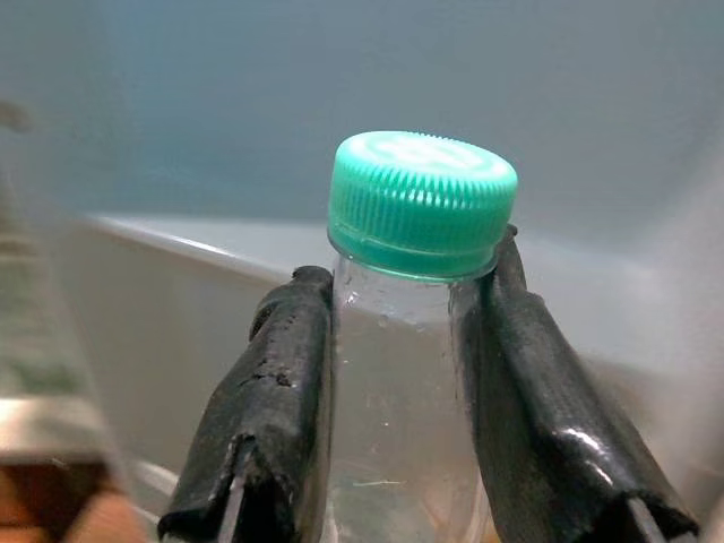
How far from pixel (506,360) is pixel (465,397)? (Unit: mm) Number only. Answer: 26
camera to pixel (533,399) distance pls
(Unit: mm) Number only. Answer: 60
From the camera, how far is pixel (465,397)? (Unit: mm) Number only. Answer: 90
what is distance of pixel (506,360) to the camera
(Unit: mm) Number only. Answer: 67
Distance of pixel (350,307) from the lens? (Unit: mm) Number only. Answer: 85
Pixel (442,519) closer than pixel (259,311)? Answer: No.
